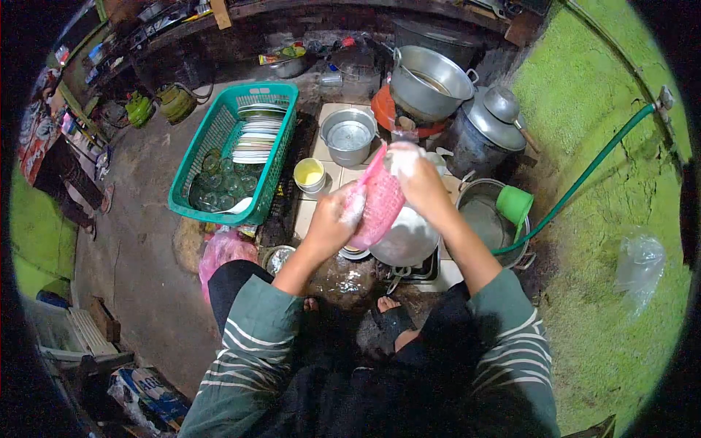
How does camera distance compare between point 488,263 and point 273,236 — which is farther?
point 273,236

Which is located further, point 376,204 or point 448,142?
point 448,142

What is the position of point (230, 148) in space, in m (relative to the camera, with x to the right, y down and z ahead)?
(-0.511, -0.268, 0.792)

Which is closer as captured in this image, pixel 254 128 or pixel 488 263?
pixel 488 263

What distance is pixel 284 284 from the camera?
1.008 ft

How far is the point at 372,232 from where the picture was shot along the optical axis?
343 mm

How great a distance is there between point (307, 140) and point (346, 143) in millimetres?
203

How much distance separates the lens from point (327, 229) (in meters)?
0.302

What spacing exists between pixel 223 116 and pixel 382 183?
888mm

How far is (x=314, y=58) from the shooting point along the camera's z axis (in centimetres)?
114.0

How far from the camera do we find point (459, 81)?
0.686 metres

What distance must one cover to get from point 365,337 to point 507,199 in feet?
2.319

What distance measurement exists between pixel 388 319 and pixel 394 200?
508 millimetres

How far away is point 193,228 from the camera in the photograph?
0.847m

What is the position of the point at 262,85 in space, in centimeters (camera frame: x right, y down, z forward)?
(-40.8, -56.1, 80.4)

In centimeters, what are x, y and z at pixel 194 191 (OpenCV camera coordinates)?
(-62.4, -8.7, 70.6)

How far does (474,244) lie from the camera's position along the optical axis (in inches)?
10.81

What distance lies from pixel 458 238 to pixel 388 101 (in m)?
0.795

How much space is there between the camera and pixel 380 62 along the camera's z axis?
1.102m

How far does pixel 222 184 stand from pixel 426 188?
2.444 feet

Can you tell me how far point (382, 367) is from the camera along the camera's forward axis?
65.3cm
